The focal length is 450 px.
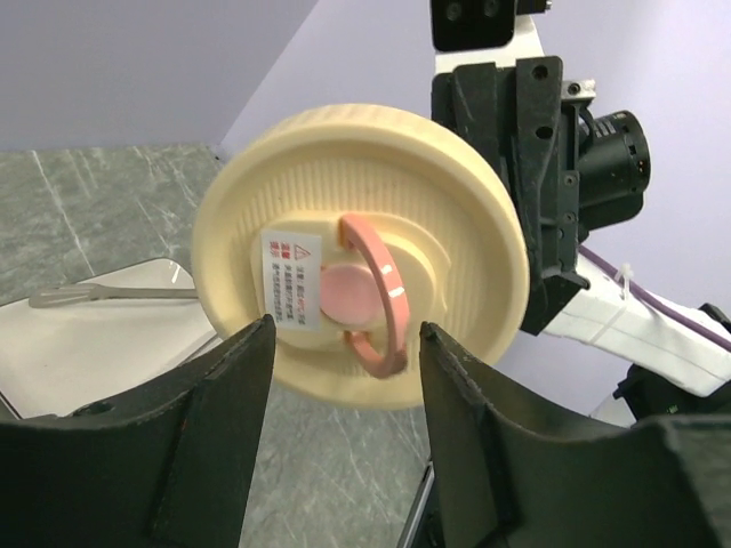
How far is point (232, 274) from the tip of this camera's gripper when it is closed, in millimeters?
45

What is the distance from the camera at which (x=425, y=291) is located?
0.143 metres

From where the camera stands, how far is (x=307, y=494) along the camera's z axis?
0.537 meters

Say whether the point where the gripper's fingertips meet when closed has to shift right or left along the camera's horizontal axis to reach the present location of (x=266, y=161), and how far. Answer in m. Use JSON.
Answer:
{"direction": "left", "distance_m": 0.022}

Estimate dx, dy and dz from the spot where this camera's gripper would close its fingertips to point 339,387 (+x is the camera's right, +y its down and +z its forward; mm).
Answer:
(-4, 26, 25)

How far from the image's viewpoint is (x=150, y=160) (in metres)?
0.722

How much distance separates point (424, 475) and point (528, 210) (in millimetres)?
631

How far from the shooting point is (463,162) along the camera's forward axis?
0.400 ft

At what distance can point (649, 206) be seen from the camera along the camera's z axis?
66.0 cm

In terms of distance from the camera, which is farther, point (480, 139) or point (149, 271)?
point (149, 271)

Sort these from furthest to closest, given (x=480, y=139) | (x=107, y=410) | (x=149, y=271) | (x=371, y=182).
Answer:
(x=149, y=271)
(x=480, y=139)
(x=371, y=182)
(x=107, y=410)

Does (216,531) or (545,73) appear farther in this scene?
(545,73)

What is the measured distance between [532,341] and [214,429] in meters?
0.794

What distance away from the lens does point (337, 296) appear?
148 mm

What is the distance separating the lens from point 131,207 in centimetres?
63.1

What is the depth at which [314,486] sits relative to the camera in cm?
55.0

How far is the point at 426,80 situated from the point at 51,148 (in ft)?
1.852

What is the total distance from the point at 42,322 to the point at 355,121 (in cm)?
45.2

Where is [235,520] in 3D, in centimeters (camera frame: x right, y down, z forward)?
(-3.1, 5.9, 10.7)

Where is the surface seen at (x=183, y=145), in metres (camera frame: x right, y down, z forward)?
(-0.329, -0.239, 0.810)

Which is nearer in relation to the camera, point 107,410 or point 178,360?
point 107,410

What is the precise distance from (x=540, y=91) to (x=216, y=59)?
645mm

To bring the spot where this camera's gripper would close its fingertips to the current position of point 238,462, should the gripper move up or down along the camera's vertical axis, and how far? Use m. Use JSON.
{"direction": "down", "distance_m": 0.028}

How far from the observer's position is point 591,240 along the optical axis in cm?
70.3

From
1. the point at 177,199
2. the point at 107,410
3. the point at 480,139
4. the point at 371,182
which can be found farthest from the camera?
the point at 177,199

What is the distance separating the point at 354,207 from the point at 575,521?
0.106 meters

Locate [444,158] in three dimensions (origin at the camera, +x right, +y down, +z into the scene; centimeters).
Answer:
(2.2, -3.2, 12.1)
